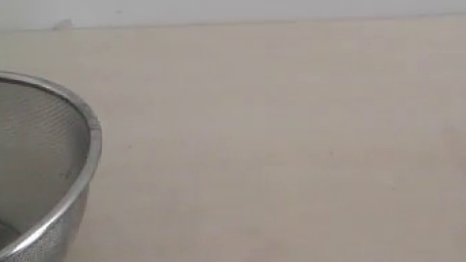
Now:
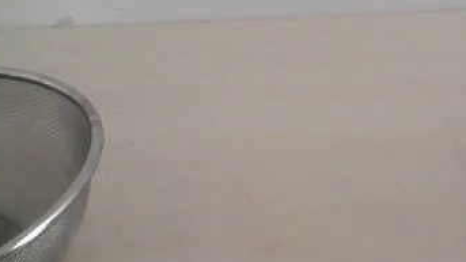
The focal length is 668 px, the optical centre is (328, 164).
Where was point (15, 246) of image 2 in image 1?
[15, 249]
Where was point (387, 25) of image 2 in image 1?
[386, 30]
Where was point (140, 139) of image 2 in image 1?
[139, 142]
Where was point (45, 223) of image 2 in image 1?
[45, 226]
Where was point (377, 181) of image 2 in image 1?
[375, 185]
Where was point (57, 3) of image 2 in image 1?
[56, 6]
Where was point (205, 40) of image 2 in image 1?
[204, 44]
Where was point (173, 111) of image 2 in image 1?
[171, 115]
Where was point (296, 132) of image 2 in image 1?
[295, 136]
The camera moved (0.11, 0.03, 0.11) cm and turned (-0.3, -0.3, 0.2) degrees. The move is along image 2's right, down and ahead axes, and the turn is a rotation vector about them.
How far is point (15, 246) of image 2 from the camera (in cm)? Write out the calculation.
Match in image 1: (15, 249)
Lens distortion: small
With the camera's turn undone = (15, 249) rotated by (0.3, 0.3, -0.2) degrees = (20, 246)
Parallax in x = 20 − 15 = 5 px, too small to triangulate
Depth by eye ≈ 26.8 cm
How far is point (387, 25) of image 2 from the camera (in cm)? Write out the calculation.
Match in image 1: (386, 30)
Lens distortion: small
With the camera's turn undone = (386, 30) rotated by (0.3, 0.3, -0.2) degrees = (389, 26)
Parallax in x = 389 − 387 = 2 px, too small to triangulate
Depth by eye ≈ 64.9 cm
